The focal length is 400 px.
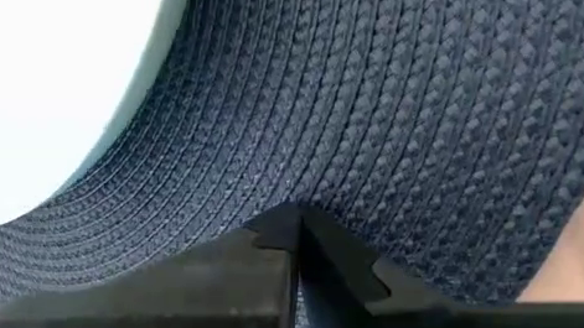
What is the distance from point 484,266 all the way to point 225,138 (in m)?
0.07

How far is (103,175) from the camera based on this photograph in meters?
0.13

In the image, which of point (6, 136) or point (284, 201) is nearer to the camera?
point (284, 201)

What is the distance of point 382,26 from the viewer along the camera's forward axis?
0.09 metres

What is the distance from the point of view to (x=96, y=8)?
0.11 metres

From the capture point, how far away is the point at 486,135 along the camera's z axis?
0.09m

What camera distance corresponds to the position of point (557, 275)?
0.09 meters

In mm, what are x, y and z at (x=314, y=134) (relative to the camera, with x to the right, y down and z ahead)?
(5, -7, 101)

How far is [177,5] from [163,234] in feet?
0.22

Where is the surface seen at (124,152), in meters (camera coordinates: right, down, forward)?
(-0.053, -0.004, 0.122)

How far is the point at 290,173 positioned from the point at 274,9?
43 mm

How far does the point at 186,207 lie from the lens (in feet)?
0.38

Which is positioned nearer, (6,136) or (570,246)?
(570,246)

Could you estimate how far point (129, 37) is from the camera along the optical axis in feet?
0.36

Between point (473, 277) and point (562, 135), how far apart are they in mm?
35

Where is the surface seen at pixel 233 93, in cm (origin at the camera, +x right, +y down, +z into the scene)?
(-1.6, -1.9, 10.8)

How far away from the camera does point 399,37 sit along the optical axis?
0.09m

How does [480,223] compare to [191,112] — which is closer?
[480,223]

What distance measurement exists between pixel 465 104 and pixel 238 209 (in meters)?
0.06

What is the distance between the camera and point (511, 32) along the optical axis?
84 millimetres

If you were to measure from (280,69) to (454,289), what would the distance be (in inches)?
2.62
